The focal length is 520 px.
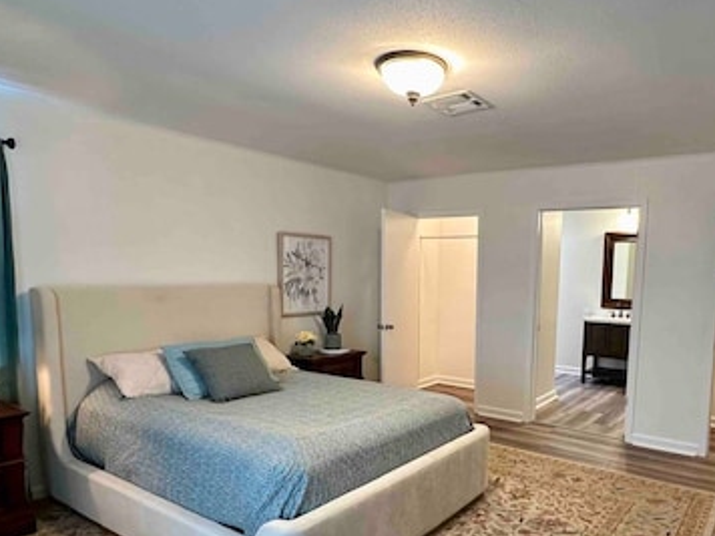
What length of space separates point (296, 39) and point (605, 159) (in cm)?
280

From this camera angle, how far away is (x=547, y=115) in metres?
3.08

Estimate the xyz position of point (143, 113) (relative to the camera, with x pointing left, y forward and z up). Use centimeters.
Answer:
(124, 365, 91)

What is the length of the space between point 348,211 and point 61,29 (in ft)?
9.95

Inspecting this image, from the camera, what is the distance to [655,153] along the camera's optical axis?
3.73 m

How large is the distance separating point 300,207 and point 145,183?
132cm

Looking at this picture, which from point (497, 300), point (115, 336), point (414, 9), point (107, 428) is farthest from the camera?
point (497, 300)

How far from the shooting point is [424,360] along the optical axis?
21.3 ft

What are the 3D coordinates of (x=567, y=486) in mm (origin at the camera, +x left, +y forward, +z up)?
(-1389, 3083, -1449)

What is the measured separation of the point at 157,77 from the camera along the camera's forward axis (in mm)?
2962

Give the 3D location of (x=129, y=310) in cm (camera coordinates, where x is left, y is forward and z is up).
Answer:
(140, 366, -31)

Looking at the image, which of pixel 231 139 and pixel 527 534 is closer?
pixel 527 534

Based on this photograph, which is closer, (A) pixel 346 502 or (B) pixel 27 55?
(A) pixel 346 502

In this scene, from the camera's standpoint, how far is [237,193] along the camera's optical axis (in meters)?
4.40

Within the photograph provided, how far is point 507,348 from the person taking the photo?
4728 millimetres

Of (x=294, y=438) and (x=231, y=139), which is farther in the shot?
(x=231, y=139)

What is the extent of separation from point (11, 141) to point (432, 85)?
2383mm

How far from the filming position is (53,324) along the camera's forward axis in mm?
3326

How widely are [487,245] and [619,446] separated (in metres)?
2.16

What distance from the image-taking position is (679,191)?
374 centimetres

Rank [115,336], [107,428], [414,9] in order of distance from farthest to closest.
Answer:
[115,336] → [107,428] → [414,9]

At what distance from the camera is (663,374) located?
12.3 ft

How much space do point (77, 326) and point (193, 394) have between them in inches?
32.2
